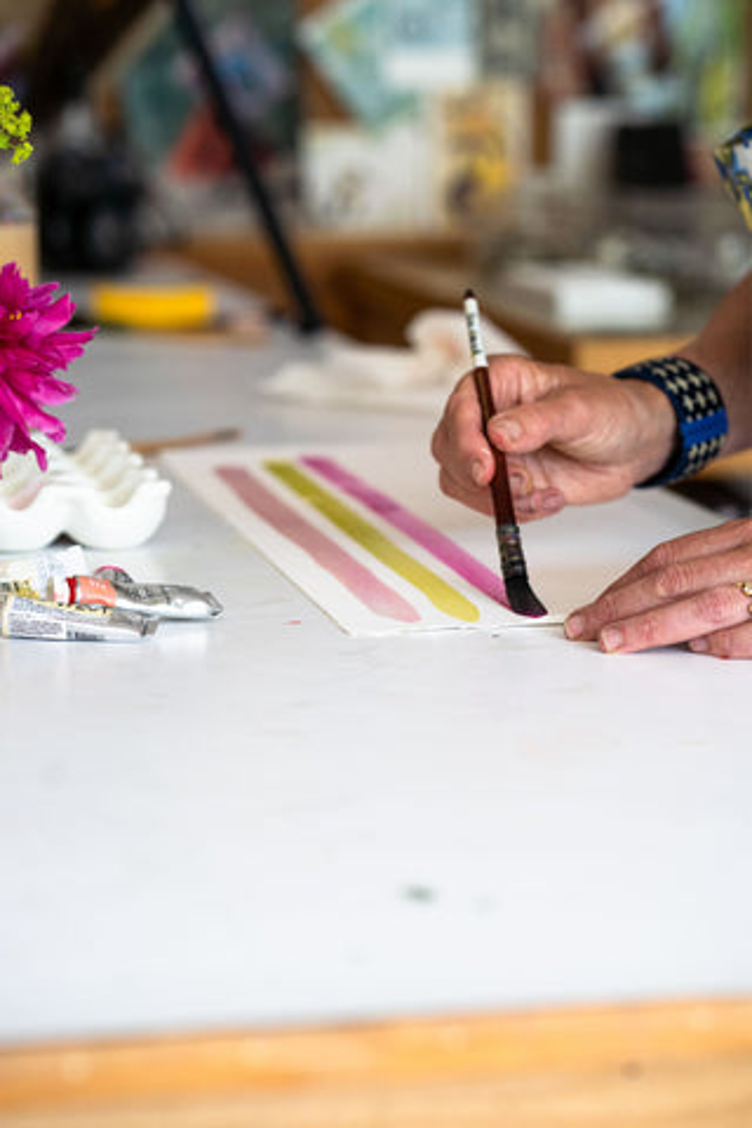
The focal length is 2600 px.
1. The black and white beaded bracelet located at (689, 414) and the yellow object on table: which one is nearer to the camera?
black and white beaded bracelet
2. How wide is the yellow object on table, for grasping purposes (m)? Leave out the unit.
0.03
3. longest dimension the paintbrush located at (501, 482)
I need it in m. Leave out the unit.
0.15
